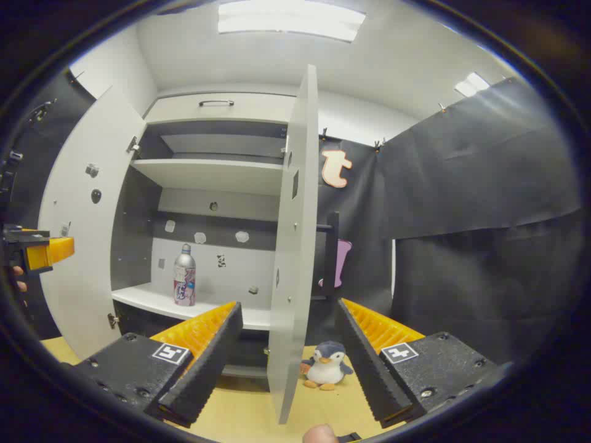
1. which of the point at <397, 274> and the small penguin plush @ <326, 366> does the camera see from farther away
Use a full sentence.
Of the two, the point at <397, 274> and the small penguin plush @ <326, 366>, the farther is the point at <397, 274>.
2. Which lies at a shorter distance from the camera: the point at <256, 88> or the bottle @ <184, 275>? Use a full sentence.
Between the bottle @ <184, 275> and the point at <256, 88>, the nearer to the camera turns out to be the bottle @ <184, 275>.
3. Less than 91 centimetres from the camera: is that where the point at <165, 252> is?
Yes.
